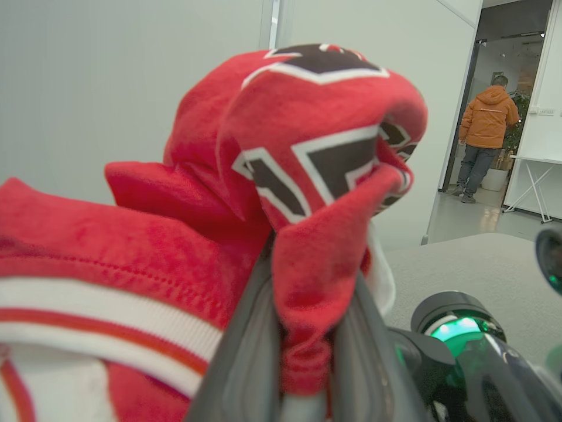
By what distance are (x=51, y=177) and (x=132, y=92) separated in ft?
0.839

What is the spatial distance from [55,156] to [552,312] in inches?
45.16

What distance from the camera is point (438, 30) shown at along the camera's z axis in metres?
1.146

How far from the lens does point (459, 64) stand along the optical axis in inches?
50.81

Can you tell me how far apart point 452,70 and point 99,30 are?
1377mm

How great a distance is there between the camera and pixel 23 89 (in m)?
0.567

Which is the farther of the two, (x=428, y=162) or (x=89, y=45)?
(x=428, y=162)

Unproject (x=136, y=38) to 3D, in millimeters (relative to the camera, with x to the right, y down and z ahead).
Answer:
(-316, -378, 643)

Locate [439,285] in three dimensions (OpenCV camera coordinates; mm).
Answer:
(383, 180, 659)

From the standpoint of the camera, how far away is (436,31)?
114.1cm

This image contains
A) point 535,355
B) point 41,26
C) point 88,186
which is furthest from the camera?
point 88,186

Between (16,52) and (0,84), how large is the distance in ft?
0.221

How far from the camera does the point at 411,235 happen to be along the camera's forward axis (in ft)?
4.862

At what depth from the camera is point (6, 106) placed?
22.09 inches

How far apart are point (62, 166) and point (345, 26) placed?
894 mm

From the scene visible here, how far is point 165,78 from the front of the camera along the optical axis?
2.286ft

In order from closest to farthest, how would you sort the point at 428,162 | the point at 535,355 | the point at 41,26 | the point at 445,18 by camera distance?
the point at 535,355, the point at 41,26, the point at 445,18, the point at 428,162

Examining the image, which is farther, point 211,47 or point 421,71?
point 421,71

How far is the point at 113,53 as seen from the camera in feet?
2.058

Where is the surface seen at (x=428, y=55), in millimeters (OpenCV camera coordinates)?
(611, -648, 1158)

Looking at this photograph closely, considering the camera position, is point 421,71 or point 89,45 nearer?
point 89,45

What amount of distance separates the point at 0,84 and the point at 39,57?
0.293ft

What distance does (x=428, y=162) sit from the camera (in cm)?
137.9
